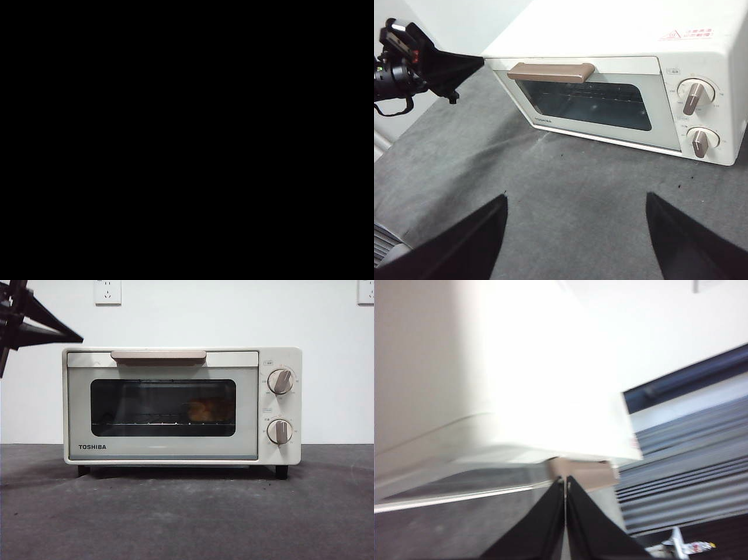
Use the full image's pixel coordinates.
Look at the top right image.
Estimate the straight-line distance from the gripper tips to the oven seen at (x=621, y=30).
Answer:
roughly 10.4 in
